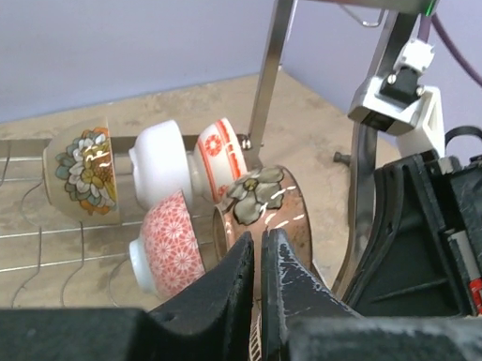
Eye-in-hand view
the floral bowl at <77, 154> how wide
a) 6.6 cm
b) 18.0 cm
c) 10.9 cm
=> a
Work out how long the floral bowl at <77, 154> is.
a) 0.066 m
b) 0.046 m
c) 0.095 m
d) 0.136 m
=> c
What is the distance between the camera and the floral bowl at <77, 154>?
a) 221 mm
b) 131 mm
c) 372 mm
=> c
